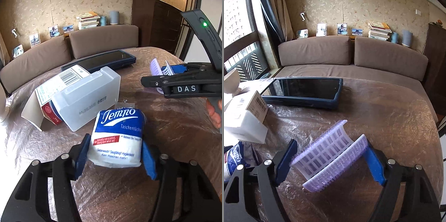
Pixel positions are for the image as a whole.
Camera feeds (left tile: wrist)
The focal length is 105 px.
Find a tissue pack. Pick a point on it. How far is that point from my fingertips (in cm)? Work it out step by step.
Where the fingertips would meet: pixel (113, 139), depth ≈ 13.1 cm
Tissue pack: pixel (117, 136), depth ≈ 9.6 cm
Ahead = object depth - fingertip depth = 9.6 - 13.1 = -3.5 cm
Right of the fingertips ≈ 0.4 cm
Down from the fingertips ≈ -1.1 cm
Distance = √(ahead² + right² + down²) = √((-3.5)² + 0.4² + (-1.1)²) = 3.7 cm
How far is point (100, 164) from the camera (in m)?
0.095
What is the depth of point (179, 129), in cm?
12.9
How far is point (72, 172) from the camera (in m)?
0.063
